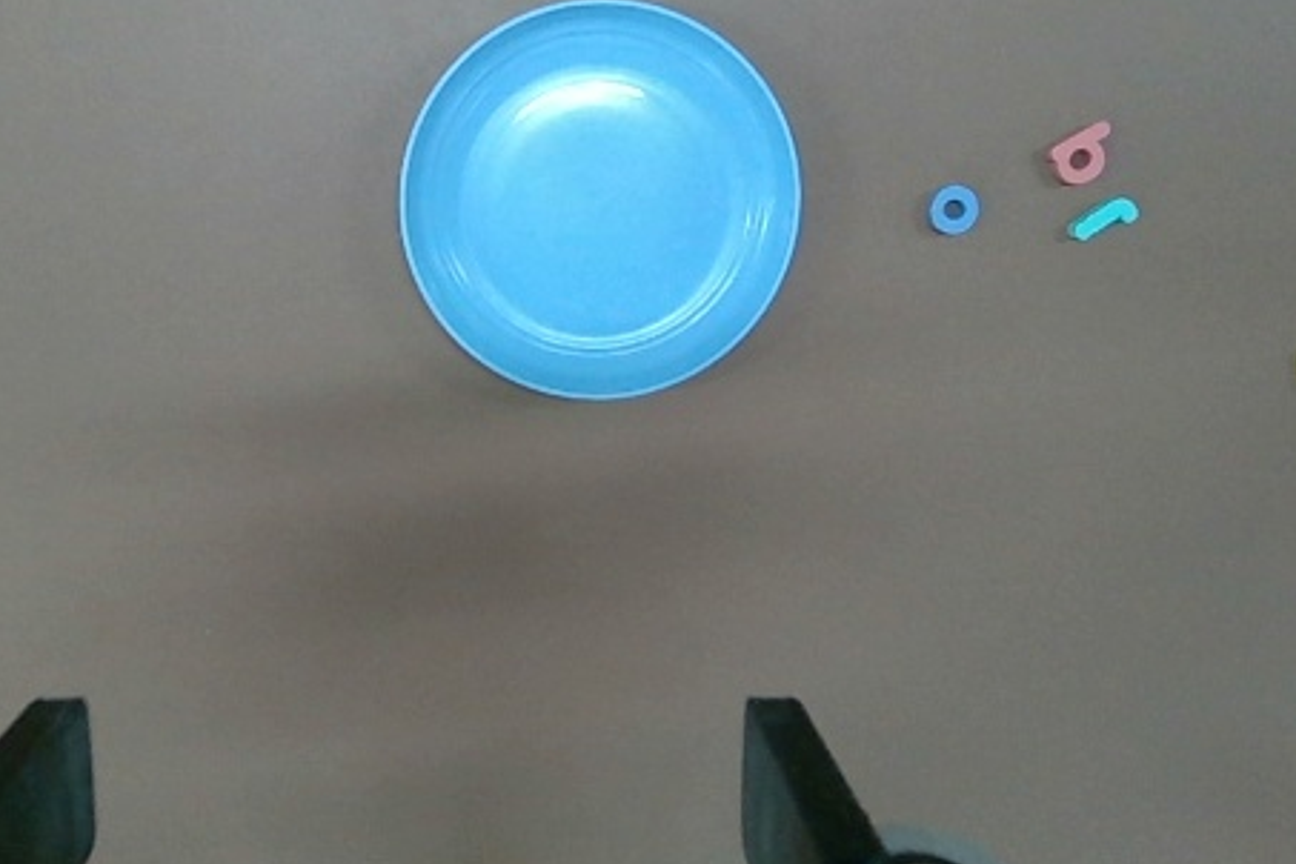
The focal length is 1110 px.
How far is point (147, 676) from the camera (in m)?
0.612
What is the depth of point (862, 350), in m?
0.583
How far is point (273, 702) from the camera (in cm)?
61.4
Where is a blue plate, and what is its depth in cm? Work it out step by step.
Location: (602, 198)
Opposite edges: (457, 342), (742, 57)
Size in the image = sqrt((742 - 457)**2 + (342 - 57)**2) = 403 px
Real size ~ 19.8 cm
Depth = focal length * real size / size in the image = 1110 * 19.8 / 403 = 54.5 cm
